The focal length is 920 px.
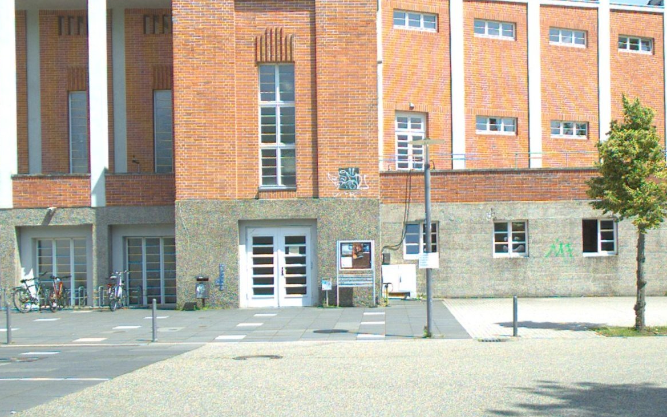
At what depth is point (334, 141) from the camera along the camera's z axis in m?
27.6

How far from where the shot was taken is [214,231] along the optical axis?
27.7 m

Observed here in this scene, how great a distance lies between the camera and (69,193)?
30112 millimetres

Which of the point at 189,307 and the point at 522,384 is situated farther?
the point at 189,307

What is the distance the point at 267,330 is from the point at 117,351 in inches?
172

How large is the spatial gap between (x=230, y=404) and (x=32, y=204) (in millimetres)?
22494

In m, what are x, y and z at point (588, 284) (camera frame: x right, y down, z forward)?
(8.41, 2.37, 29.89)

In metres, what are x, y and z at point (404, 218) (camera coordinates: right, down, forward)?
(2.33, 0.30, 30.33)

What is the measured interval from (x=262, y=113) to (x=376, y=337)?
36.8ft

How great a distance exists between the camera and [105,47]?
3055 cm

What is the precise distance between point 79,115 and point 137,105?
3.73 meters

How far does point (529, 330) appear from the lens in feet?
63.6

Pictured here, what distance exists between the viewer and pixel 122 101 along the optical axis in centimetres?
3277

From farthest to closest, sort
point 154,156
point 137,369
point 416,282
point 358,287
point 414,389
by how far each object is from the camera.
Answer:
1. point 154,156
2. point 416,282
3. point 358,287
4. point 137,369
5. point 414,389

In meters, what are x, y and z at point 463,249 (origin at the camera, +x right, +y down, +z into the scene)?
(4.28, 1.26, 30.15)

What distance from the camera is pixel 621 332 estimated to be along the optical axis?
18744mm

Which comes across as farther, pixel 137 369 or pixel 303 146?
pixel 303 146

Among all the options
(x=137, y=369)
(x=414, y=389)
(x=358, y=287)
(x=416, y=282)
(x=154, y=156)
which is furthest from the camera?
(x=154, y=156)

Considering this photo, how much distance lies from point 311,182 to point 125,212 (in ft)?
21.2

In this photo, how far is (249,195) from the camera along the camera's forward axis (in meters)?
27.8

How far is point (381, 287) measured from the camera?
27432 millimetres

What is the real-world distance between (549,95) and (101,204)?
1657 cm

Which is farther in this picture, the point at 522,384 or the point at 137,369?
the point at 137,369
